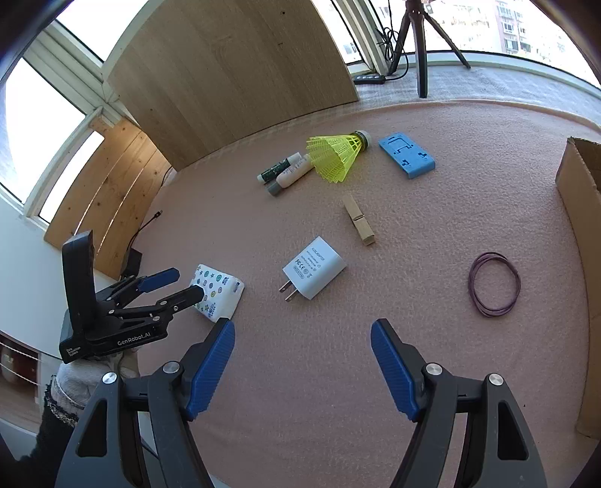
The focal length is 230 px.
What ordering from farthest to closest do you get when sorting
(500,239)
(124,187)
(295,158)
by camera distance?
(124,187) → (295,158) → (500,239)

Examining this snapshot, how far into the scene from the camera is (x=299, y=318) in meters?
0.210

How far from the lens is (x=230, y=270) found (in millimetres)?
284

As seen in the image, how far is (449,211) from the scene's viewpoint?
0.593 feet

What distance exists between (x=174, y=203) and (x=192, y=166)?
13.0cm

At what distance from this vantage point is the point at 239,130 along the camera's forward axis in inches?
17.26

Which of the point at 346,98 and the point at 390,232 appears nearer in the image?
the point at 390,232

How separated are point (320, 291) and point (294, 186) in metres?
0.151

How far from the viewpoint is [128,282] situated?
0.783 ft

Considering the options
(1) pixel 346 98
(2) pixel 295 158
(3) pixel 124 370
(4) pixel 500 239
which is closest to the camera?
(4) pixel 500 239

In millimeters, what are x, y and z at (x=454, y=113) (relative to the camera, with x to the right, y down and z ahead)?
(210, -202, 218)

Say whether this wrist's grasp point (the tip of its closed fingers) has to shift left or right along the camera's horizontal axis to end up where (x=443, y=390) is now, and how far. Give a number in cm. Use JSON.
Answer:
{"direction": "right", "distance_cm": 4.5}

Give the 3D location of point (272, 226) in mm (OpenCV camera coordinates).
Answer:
(-36, -41, 280)

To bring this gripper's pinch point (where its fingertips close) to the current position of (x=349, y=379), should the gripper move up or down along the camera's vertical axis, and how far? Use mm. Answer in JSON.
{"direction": "down", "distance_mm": 58}

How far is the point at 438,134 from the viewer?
219 mm

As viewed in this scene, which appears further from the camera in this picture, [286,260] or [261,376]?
[286,260]

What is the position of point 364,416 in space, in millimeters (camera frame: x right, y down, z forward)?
(49, 121, 146)

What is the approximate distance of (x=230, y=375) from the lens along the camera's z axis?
0.218 meters

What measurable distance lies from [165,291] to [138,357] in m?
0.143

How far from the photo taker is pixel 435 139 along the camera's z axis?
0.218 m

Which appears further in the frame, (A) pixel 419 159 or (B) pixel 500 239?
(A) pixel 419 159

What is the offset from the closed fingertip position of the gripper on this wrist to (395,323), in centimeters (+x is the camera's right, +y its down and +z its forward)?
(7.3, 1.3, 3.9)

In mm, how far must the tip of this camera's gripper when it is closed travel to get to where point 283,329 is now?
91

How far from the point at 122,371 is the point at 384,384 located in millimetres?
262

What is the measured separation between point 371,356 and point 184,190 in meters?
0.526

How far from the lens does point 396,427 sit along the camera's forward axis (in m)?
0.130

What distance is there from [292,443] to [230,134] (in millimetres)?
557
